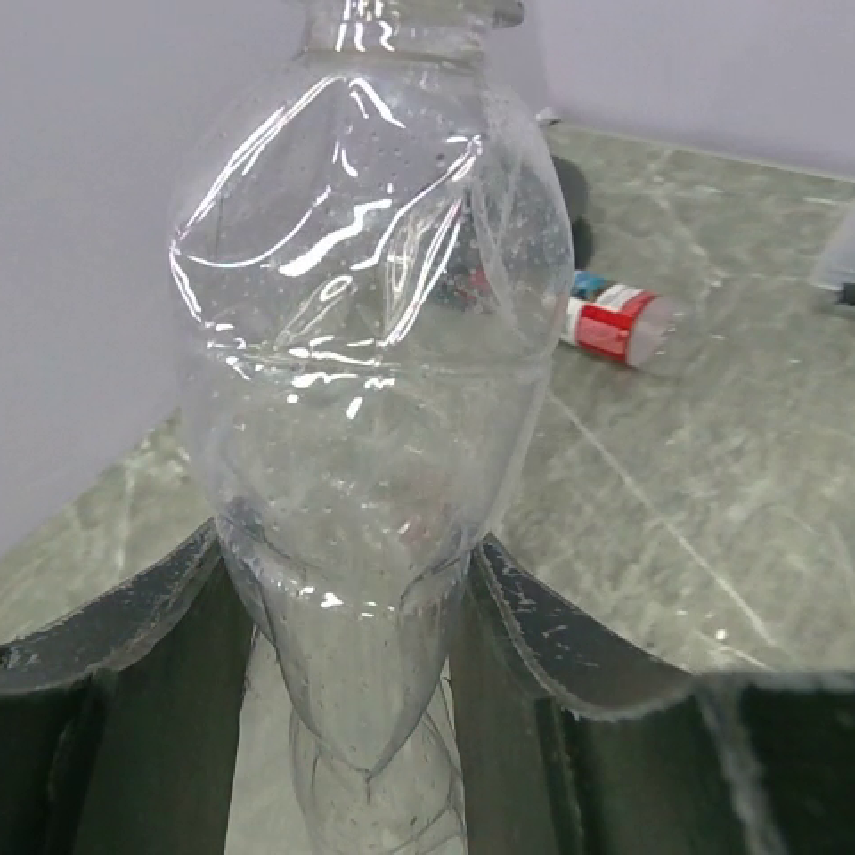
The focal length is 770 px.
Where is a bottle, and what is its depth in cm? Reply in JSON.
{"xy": [627, 325], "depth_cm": 66.2}
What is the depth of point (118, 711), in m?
0.07
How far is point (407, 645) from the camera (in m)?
0.10
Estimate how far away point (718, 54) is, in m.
0.85
